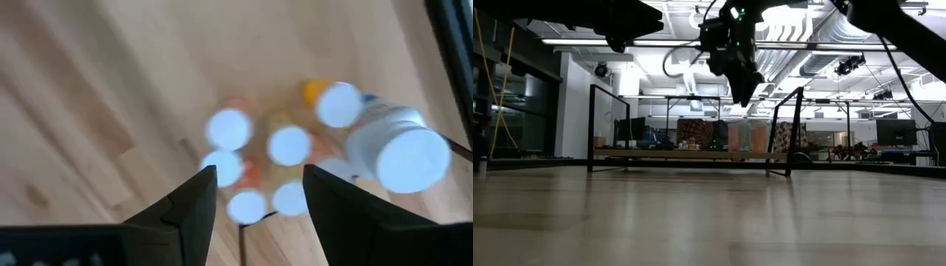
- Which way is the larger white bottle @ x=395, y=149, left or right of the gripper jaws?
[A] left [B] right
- [B] right
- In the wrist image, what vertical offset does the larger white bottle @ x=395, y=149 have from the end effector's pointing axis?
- Up 0.6 centimeters
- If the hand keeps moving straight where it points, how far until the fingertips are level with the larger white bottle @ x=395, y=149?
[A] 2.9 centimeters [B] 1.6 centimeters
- [B] 1.6 centimeters
